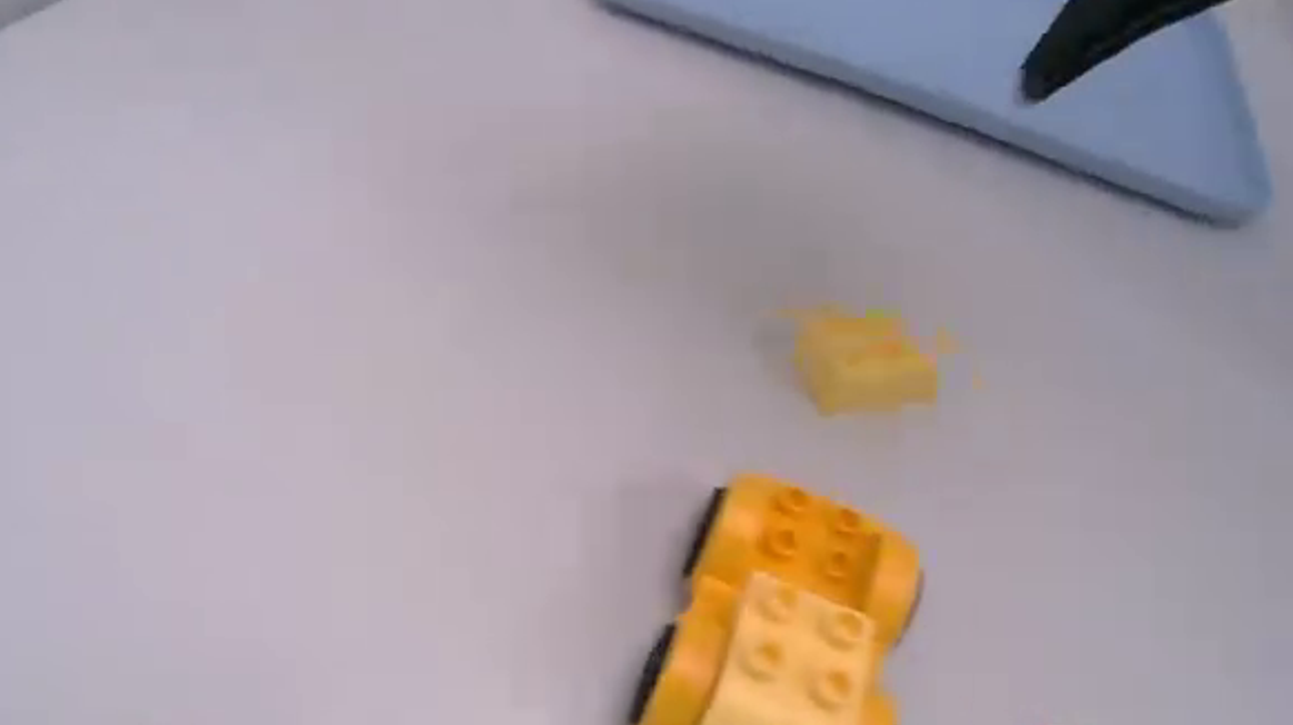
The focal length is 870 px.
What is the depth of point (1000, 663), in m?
0.255
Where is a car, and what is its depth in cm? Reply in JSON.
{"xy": [786, 663], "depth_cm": 19.6}
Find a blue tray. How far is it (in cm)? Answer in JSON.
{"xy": [851, 38], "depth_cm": 48.5}
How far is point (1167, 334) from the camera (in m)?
0.375
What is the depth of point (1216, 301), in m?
0.399
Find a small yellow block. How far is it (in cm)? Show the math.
Position in the image: (862, 359)
Endpoints: (793, 361), (938, 361)
Apparent span = 938 − 793 = 145 px
Real span ≈ 5.0 cm
Depth = focal length × real span / apparent span = 870 × 5.0 / 145 = 30.0 cm
